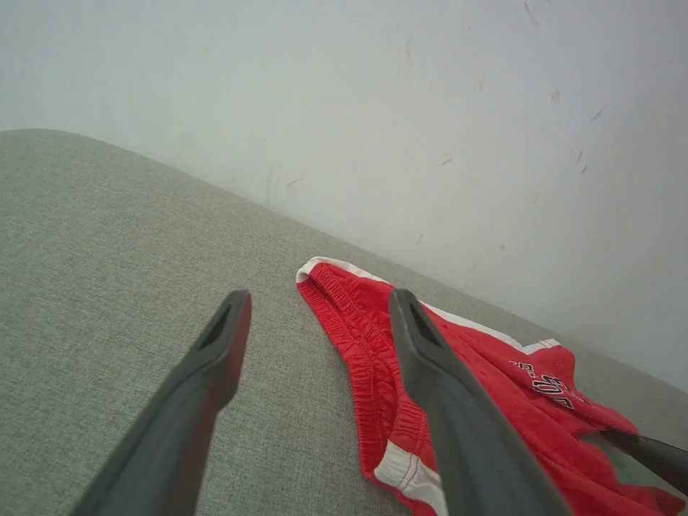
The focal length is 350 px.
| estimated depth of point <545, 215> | 53.6 cm |
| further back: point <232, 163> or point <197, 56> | point <232, 163> |
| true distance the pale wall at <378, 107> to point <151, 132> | 34.8 cm |
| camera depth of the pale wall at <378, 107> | 48.2 cm |
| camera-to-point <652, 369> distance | 66.2 cm |
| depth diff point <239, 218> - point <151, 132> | -14.6 cm |
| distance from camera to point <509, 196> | 52.6 cm |
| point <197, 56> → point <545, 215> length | 55.0 cm |
